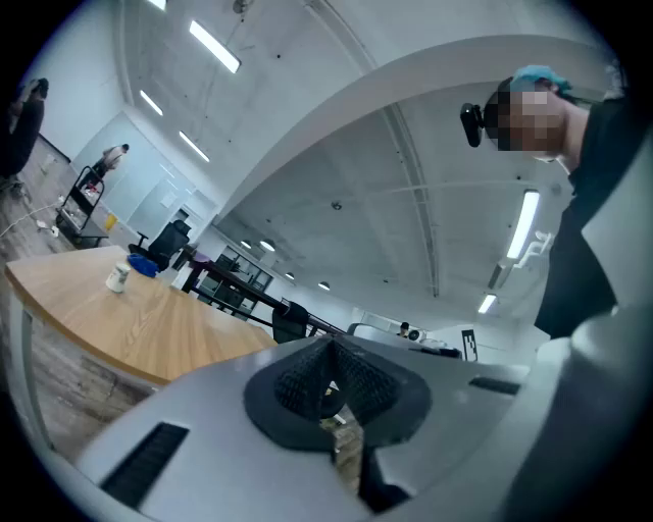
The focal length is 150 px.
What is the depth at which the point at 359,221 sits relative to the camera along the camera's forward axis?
3.802 metres

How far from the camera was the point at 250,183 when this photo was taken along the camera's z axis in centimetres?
201.7

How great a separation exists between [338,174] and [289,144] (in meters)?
1.900

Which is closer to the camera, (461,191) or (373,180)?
(461,191)

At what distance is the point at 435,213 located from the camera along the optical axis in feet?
8.032

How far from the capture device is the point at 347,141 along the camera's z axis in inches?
84.78

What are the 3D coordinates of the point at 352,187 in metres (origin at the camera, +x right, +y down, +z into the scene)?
(0.506, -1.481, 2.969)

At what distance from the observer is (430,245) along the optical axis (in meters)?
3.165

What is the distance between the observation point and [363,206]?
3264mm

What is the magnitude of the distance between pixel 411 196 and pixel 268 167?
7.688 ft

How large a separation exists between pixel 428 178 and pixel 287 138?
7.034 ft

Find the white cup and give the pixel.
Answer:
[119, 277]

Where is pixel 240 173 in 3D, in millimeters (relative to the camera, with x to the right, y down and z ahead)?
(-2912, -2843, 4337)

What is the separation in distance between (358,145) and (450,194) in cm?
167.9

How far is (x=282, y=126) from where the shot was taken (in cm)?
245.7

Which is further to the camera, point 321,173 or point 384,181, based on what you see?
point 321,173

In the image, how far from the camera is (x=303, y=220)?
197.81 inches

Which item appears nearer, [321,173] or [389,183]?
[389,183]
